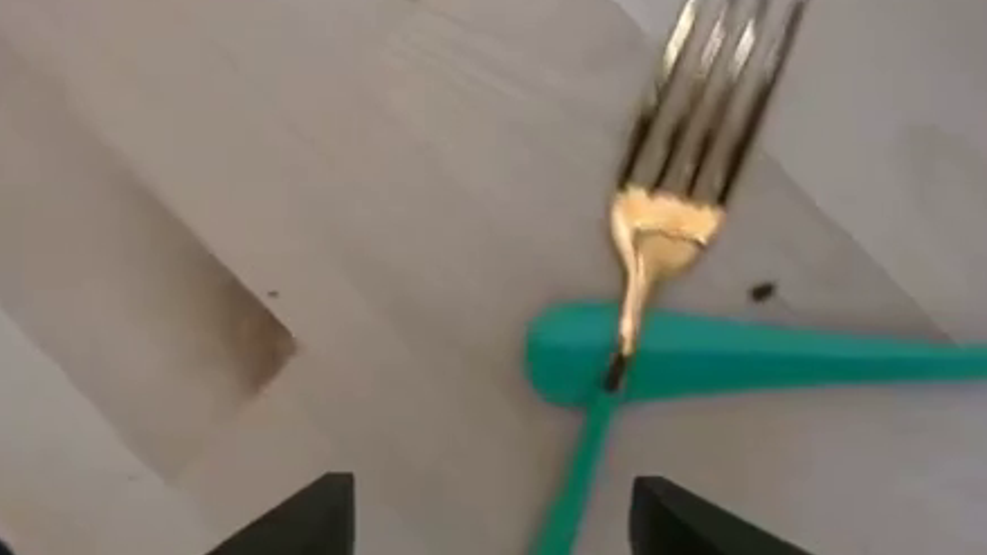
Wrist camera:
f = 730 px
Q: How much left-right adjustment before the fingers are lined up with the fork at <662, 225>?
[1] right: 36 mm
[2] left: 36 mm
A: 1
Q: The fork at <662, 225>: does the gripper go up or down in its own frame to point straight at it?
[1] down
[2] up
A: 2
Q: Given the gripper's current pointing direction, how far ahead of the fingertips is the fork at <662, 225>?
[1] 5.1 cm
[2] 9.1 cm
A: 1
